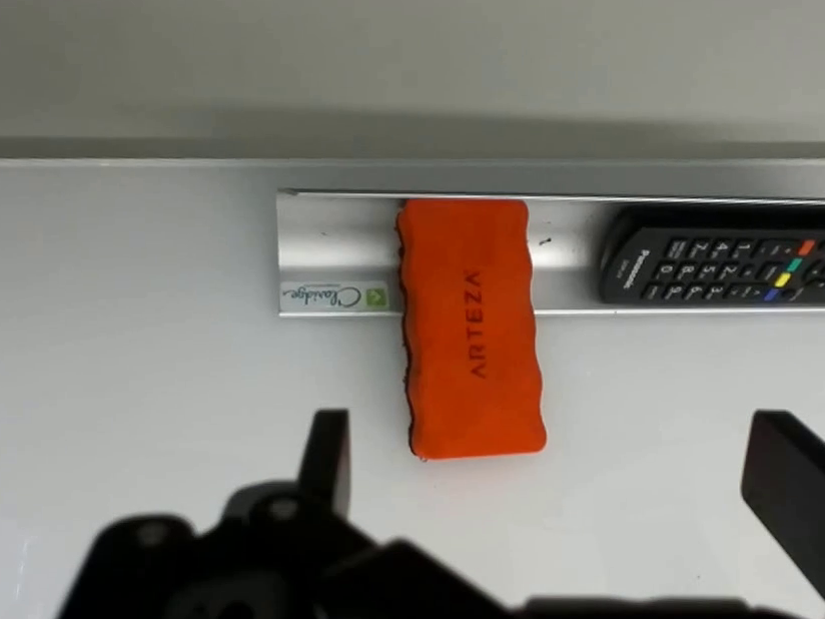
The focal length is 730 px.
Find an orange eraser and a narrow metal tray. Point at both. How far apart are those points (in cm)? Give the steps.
Orange eraser: pixel (475, 383), depth ≈ 30.4 cm
Narrow metal tray: pixel (336, 224), depth ≈ 33.6 cm
Difference in the image plane ≈ 9.3 cm
Depth difference = 33.6 − 30.4 = 3.2 cm
Distance = √(difference in the image plane² + depth difference²) = √(9.3² + 3.2²) = 9.8 cm
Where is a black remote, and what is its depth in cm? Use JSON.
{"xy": [706, 257], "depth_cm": 33.9}
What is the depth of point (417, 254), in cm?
30.8
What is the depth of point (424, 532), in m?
0.338
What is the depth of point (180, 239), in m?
0.360
